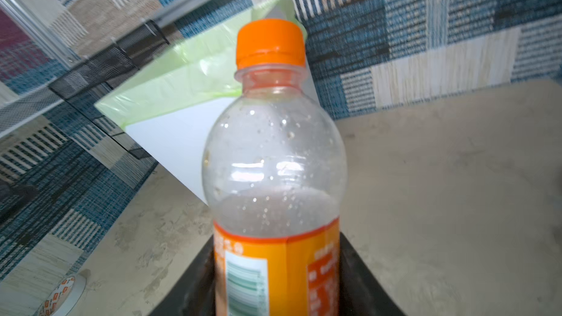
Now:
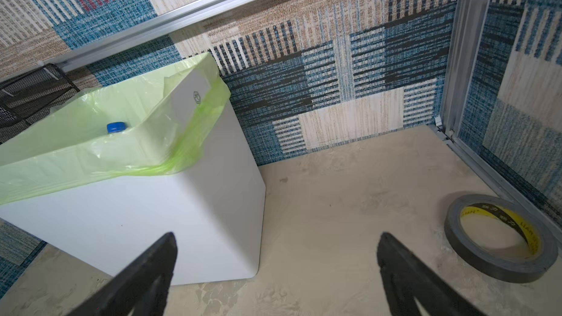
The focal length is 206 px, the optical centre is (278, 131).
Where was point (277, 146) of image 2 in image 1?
[343, 103]
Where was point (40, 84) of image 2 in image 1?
[142, 41]
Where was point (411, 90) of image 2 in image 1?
[533, 29]
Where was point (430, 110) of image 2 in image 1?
[559, 57]
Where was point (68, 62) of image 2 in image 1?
[162, 19]
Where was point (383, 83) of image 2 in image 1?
[491, 23]
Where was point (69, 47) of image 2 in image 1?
[162, 5]
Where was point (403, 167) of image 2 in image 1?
[508, 126]
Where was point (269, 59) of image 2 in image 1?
[345, 1]
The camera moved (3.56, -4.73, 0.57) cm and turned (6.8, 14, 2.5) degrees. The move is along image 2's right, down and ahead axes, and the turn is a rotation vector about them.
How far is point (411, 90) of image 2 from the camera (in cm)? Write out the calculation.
Match in image 1: (533, 29)
Lens distortion: small, but non-square pixels can throw off triangulation
Depth by eye ≈ 48.2 cm
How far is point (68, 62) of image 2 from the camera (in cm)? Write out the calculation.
Match in image 1: (162, 19)
Lens distortion: small, but non-square pixels can throw off triangulation
Depth by eye ≈ 41.7 cm
